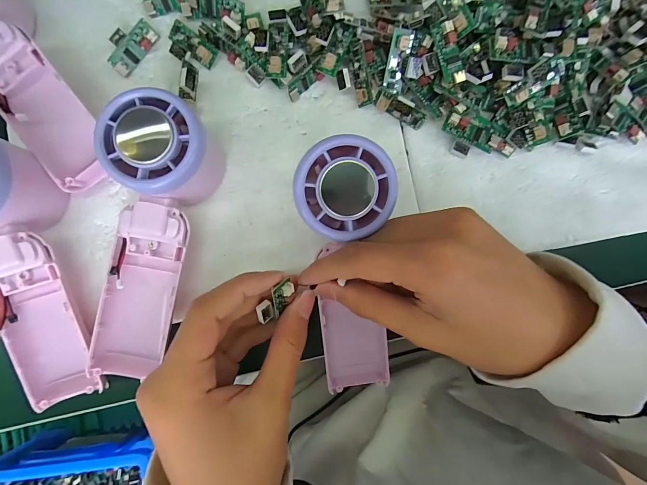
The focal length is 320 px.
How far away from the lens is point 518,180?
23.5 centimetres

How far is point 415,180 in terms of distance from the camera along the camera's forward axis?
9.28 inches

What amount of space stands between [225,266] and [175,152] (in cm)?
8.2

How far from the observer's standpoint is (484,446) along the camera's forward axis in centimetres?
23.0

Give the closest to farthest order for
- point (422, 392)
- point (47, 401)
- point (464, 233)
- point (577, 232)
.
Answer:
point (464, 233), point (47, 401), point (577, 232), point (422, 392)

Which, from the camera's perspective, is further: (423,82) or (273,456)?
(423,82)

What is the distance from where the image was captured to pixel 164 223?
0.623 feet

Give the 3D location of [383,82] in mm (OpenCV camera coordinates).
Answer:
(42, -113, 229)

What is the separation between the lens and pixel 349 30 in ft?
0.721

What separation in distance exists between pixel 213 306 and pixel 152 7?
21.8 centimetres

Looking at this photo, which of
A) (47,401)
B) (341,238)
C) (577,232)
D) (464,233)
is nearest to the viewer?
(464,233)

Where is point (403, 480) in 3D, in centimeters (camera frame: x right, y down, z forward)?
(6.3, 18.9, 25.6)

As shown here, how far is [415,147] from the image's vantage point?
23.7cm

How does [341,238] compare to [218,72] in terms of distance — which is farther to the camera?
[218,72]

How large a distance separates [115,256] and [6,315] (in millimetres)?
75

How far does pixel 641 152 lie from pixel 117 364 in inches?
15.55

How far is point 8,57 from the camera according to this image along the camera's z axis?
0.648 ft

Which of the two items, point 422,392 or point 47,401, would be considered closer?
point 47,401

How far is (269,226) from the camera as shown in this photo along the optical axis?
22.6 centimetres

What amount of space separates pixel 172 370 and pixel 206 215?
0.351ft

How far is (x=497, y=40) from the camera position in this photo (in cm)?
20.3

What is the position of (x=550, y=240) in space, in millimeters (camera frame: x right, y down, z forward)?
(165, -2, 235)

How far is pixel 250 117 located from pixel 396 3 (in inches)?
5.28
